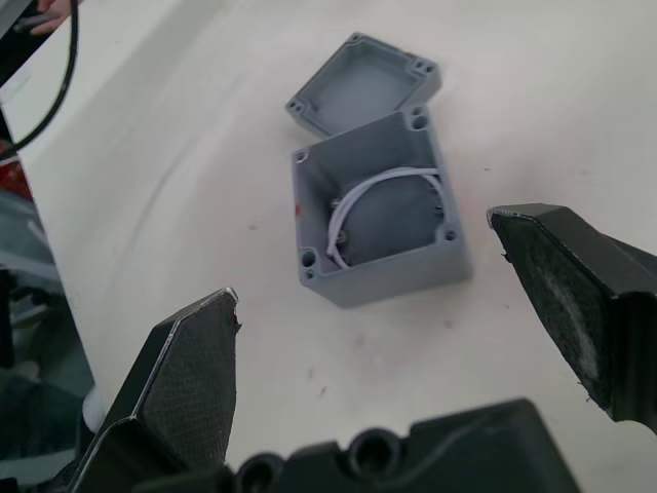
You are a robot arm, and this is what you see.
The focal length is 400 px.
distance camera the surface at [55, 181]
In centimeters, please.

33.4 cm

Who is nearer to the camera, the surface at [372, 51] or the surface at [425, 82]?

The surface at [425, 82]

nearer the camera? the surface at [360, 129] or the surface at [54, 248]

The surface at [360, 129]

